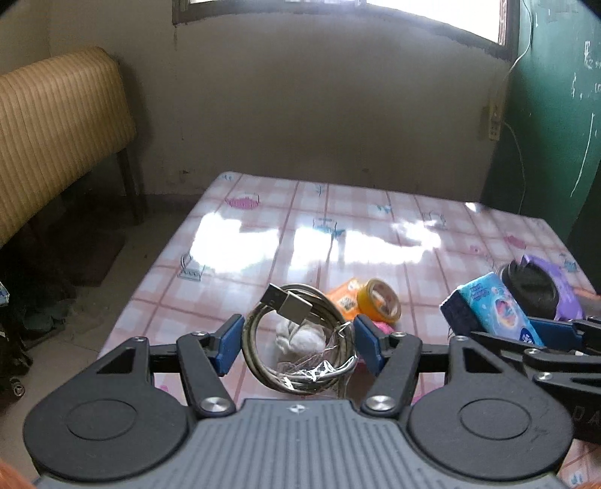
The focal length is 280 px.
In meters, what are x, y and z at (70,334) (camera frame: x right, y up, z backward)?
(-0.789, -0.269, -0.689)

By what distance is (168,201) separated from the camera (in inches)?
49.05

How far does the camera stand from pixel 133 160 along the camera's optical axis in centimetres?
110.7

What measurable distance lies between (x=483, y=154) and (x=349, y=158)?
0.663 metres

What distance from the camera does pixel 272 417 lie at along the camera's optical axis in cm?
5.6

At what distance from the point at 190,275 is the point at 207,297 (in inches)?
1.96

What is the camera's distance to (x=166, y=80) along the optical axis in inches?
34.86

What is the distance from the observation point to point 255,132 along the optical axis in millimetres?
1052

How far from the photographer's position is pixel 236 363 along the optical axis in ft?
0.915

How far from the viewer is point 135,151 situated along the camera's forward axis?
1.076 metres

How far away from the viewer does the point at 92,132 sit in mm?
666

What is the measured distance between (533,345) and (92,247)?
140.2 centimetres

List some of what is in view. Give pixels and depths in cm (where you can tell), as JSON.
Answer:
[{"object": "table", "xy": [243, 240], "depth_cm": 43.6}, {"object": "pink cloth", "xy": [384, 325]}, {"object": "yellow tape roll", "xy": [379, 298], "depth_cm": 34.1}, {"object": "coiled USB cable", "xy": [300, 338]}, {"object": "green board", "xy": [556, 113]}, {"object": "orange packet", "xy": [344, 297], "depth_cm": 32.7}]

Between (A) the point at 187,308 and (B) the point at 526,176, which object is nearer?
(A) the point at 187,308

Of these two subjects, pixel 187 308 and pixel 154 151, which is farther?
pixel 154 151

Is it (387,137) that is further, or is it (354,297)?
(387,137)

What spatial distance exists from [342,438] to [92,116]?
1.043 meters

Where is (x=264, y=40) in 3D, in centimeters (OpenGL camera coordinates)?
(-13.4, 80.2, -81.3)
